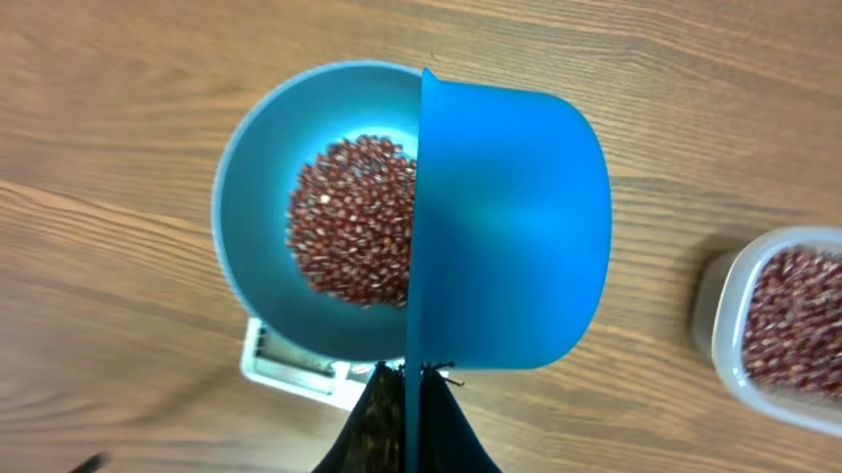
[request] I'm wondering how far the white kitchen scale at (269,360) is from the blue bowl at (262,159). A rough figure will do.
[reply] They're about 0.16 m apart.
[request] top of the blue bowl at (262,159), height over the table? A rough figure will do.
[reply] It reaches 0.10 m.
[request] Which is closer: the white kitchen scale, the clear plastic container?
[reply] Pretty sure it's the clear plastic container.
